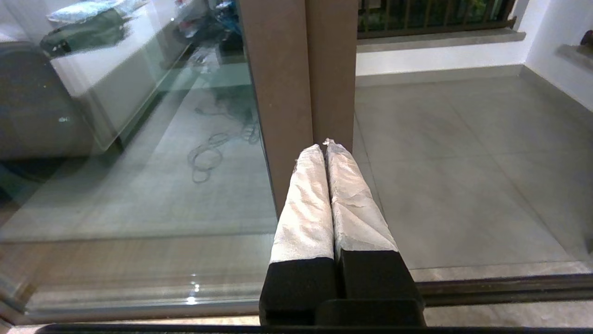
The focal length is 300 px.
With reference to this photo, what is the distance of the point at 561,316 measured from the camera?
0.889 meters

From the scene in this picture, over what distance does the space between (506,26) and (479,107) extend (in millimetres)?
831

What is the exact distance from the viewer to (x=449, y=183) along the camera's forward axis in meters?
1.382

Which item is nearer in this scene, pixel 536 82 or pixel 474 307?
pixel 474 307

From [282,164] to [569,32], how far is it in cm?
211.8

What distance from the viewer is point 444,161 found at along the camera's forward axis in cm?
147.9

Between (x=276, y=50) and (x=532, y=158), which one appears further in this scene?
(x=532, y=158)

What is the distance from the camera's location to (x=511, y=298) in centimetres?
96.0

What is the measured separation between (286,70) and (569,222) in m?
1.360

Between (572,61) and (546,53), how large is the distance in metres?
0.207

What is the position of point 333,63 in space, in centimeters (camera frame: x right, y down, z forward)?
(5.5, -16.3, 45.9)

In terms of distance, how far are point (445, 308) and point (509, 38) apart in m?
1.957

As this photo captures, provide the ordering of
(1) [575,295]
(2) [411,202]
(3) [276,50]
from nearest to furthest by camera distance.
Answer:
(3) [276,50] < (1) [575,295] < (2) [411,202]

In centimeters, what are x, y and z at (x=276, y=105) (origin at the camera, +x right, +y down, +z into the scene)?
(-3.3, -10.1, 46.9)

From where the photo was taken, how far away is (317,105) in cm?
50.0

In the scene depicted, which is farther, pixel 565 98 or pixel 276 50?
pixel 565 98

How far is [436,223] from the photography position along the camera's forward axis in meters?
1.249

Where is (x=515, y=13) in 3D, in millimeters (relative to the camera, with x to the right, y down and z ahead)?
(1467, -1052, 1995)

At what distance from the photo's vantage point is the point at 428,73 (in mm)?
2060

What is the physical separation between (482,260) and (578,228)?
0.417 metres

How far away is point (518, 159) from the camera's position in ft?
4.686

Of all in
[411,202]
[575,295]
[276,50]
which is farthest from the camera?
[411,202]

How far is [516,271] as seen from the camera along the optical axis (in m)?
1.057
